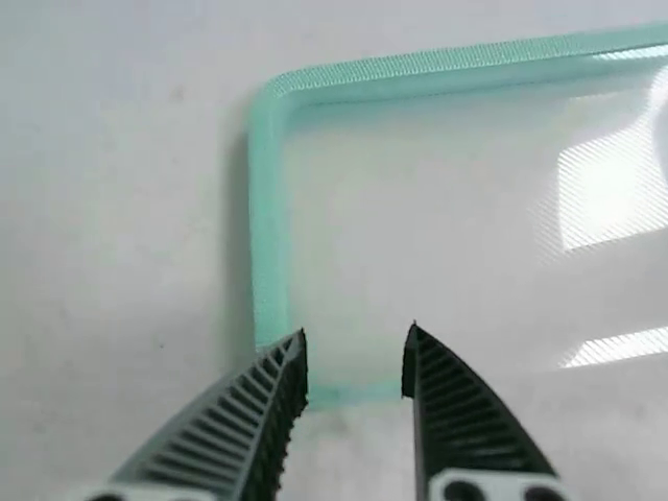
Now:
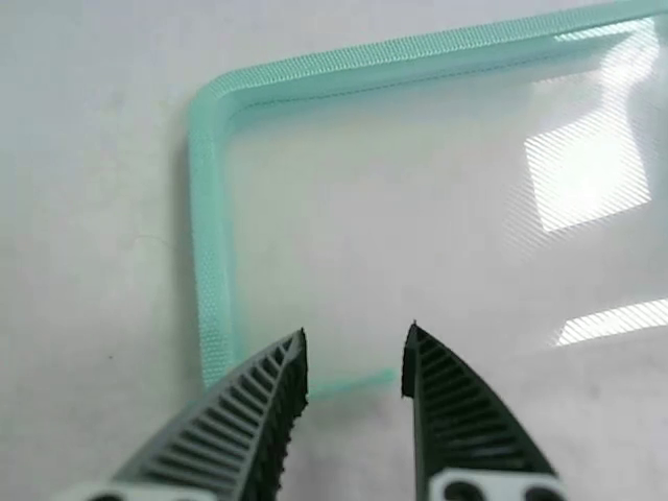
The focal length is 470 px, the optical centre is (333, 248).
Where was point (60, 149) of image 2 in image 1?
[115, 134]
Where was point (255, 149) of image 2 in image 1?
[307, 144]
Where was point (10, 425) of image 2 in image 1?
[55, 404]
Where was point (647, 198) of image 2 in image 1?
out of view
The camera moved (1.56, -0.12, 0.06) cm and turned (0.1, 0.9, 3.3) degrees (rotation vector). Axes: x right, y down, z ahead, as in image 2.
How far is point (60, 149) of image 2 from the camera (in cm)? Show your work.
Same point in image 1: (115, 134)
Lens distortion: small
Without the rotation = (115, 134) rotated by (-0.1, -0.9, -3.3) degrees = (100, 147)
Disparity in x = 100 - 60 = 40 px
Pixels from centre = 100 - 333 = -233 px
Depth = (focal length * move right - pixels from centre * move ahead) / disparity = (470 * 1.56 - (-233) * 0.06) / 40 = (733.2 - (-13.98)) / 40 = 747.18 / 40 = 18.7 cm
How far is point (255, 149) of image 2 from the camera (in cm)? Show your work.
Same point in image 1: (307, 144)
Lens distortion: small
Without the rotation = (307, 144) rotated by (-0.1, -0.9, -3.3) degrees = (294, 147)
Disparity in x = 294 - 255 = 39 px
Pixels from centre = 294 - 333 = -39 px
Depth = (focal length * move right - pixels from centre * move ahead) / disparity = (470 * 1.56 - (-39) * 0.06) / 39 = (733.2 - (-2.34)) / 39 = 735.54 / 39 = 18.9 cm
